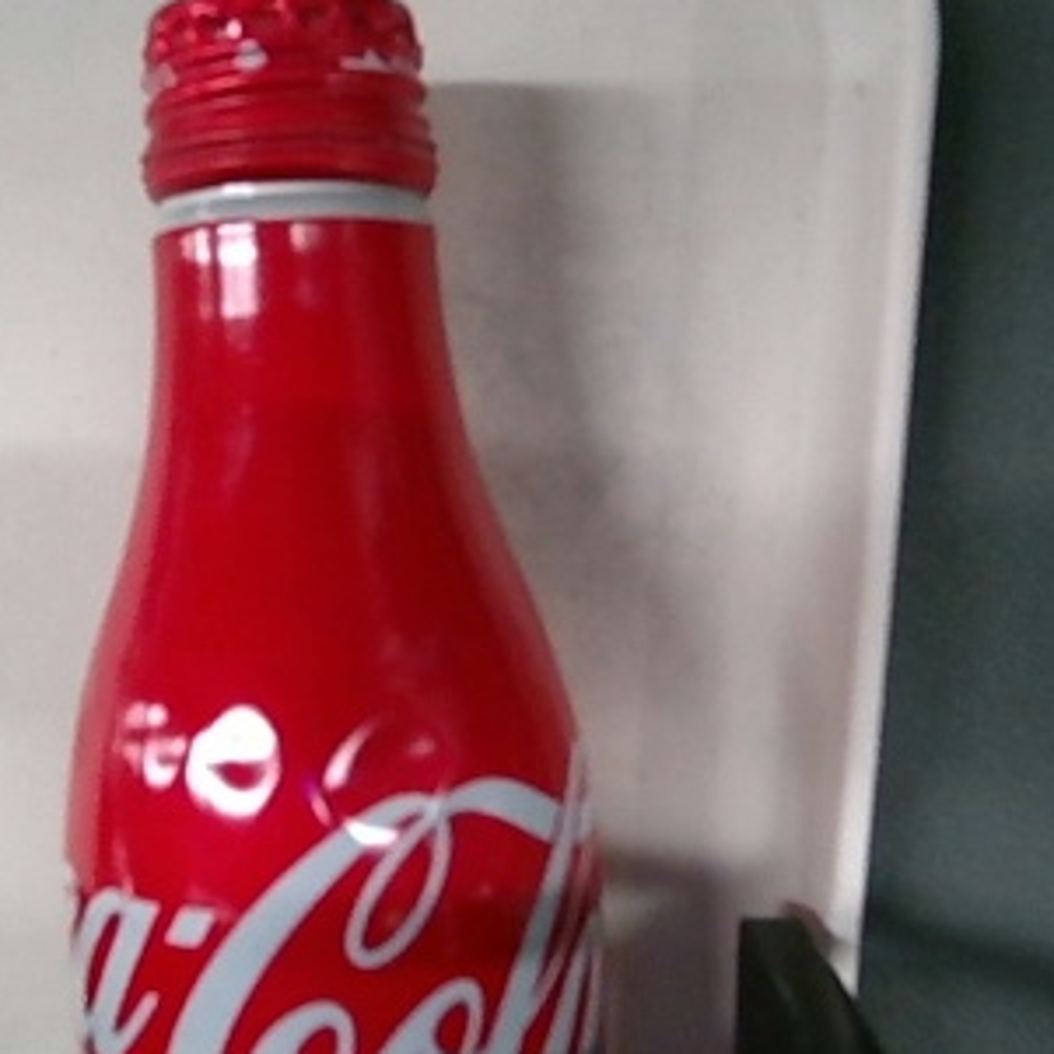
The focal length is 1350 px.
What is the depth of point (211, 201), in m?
0.129
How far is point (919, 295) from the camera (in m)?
0.158
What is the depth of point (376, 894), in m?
0.120
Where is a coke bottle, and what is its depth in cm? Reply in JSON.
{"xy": [327, 695], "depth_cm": 12.2}
